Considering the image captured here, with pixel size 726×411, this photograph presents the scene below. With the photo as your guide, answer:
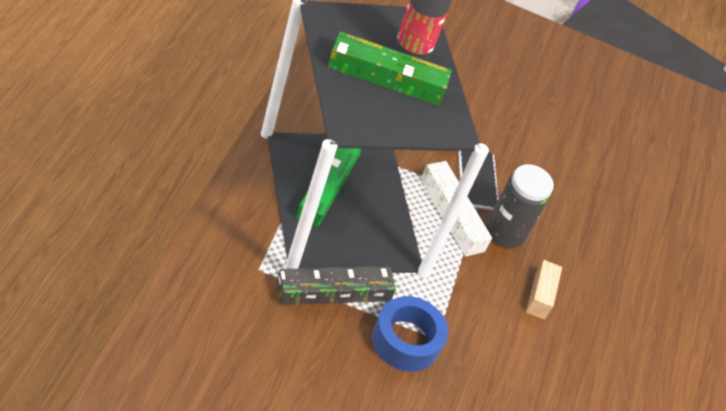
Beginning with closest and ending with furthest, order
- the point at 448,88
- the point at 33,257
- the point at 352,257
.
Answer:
the point at 448,88 → the point at 352,257 → the point at 33,257

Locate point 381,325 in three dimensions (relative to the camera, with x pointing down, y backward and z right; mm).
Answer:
(192, -1765, 29)

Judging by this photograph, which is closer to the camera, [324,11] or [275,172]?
[324,11]

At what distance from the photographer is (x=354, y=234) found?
192.6 cm

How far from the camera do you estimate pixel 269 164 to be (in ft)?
6.529

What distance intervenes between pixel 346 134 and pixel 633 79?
991mm

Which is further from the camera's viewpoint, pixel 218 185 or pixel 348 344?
pixel 218 185

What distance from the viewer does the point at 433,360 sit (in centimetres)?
178.3

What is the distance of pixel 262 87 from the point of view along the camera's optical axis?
3.182m

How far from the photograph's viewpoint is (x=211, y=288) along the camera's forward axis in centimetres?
179.3

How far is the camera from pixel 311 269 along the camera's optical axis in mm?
1817

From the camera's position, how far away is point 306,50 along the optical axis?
2203 mm

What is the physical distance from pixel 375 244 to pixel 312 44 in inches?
15.18

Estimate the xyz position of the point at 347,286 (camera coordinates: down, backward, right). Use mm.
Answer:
(133, -1812, -26)

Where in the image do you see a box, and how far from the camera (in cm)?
(336,285), 180.8 cm

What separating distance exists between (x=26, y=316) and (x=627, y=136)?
1399 millimetres

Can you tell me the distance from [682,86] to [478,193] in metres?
0.648

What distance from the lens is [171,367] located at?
1.684m
